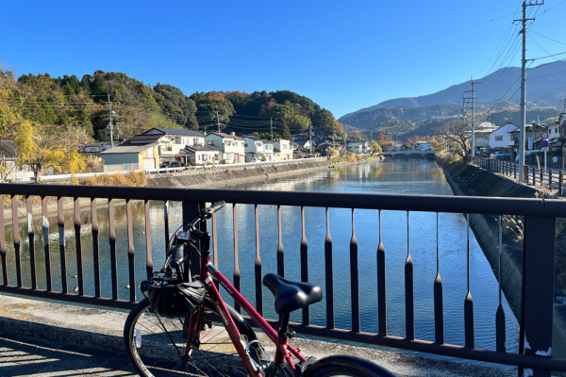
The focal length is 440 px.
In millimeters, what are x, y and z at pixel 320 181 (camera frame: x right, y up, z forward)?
(2943, 559, 34594)

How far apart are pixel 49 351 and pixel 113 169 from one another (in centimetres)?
2716

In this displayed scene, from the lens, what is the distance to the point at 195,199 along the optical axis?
214 centimetres

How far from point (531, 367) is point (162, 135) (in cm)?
3848

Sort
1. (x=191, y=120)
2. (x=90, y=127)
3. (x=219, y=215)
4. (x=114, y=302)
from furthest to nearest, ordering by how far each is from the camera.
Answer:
(x=191, y=120) > (x=90, y=127) > (x=219, y=215) > (x=114, y=302)

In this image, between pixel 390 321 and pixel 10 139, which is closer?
pixel 390 321

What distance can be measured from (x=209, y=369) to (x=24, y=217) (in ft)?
61.8

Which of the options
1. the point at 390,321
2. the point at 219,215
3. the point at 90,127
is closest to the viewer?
the point at 390,321

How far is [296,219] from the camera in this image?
52.1ft

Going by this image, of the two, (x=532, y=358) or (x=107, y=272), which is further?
(x=107, y=272)

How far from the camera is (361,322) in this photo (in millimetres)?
6426

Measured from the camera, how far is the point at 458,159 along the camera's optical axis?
4000 cm

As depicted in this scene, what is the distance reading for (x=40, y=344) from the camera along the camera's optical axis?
7.58 feet

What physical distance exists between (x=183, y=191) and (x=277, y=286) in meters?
1.06

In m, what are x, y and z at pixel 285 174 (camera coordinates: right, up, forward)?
(0.24, 1.41, 45.19)

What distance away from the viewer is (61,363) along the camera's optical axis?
6.82 ft

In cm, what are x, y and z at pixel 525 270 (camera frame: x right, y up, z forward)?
(90, -30, 163)

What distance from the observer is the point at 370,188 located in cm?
2514

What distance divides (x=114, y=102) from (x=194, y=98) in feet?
103

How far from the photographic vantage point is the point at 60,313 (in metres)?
2.55

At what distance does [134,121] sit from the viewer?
153ft

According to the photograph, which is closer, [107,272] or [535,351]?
[535,351]

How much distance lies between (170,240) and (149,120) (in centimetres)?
5097
